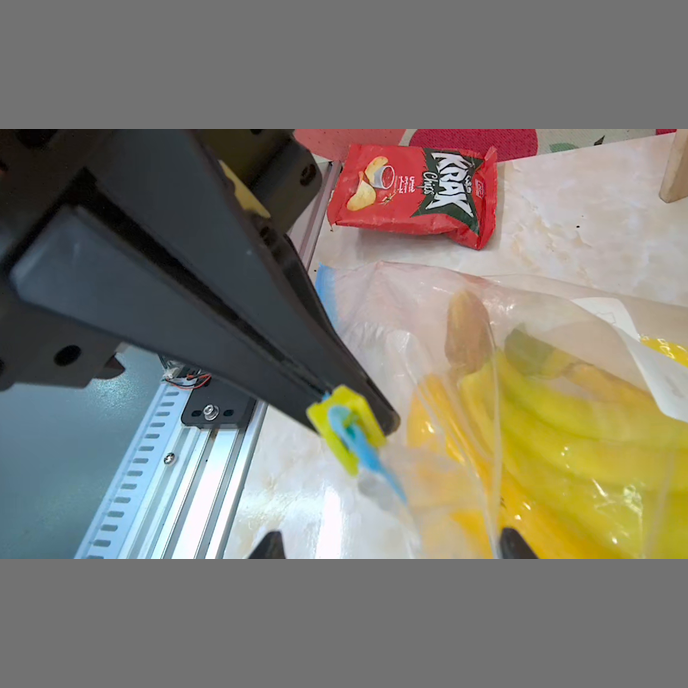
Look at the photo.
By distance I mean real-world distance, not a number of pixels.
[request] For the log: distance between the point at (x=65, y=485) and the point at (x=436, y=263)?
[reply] 41.6 cm.
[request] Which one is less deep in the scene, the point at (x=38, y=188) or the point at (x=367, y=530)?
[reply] The point at (x=38, y=188).
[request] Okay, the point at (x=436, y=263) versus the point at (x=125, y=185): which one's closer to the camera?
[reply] The point at (x=125, y=185).
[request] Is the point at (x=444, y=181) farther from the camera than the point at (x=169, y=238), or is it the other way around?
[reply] The point at (x=444, y=181).
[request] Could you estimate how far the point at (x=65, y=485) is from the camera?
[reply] 41.2 cm.
